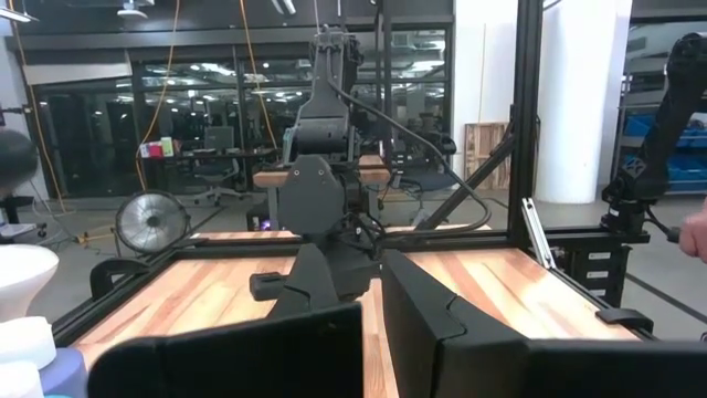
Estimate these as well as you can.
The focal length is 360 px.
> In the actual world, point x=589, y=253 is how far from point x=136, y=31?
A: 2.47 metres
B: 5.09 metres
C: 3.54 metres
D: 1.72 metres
B
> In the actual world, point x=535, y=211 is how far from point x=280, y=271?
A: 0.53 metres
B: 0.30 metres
A
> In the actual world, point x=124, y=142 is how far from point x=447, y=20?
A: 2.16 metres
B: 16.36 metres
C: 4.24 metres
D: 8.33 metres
C
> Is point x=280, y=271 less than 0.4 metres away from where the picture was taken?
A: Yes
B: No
B
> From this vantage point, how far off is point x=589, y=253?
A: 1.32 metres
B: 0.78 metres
B
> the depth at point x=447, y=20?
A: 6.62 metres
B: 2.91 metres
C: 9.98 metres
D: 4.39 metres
D
